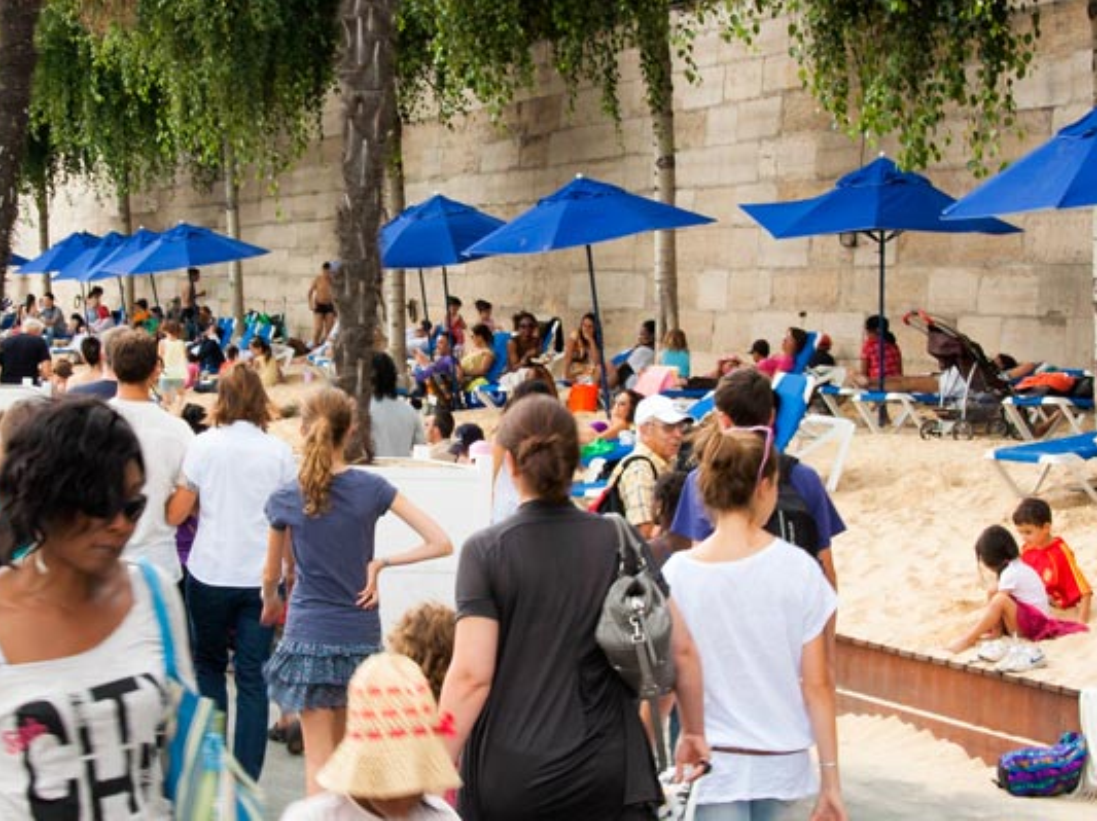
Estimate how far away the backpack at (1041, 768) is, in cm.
808.6
